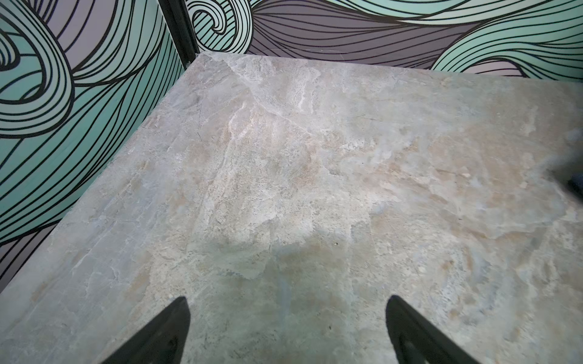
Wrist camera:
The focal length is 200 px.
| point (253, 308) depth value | 0.15 meters |
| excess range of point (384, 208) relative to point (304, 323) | 0.05 meters |
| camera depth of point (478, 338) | 0.14 meters |
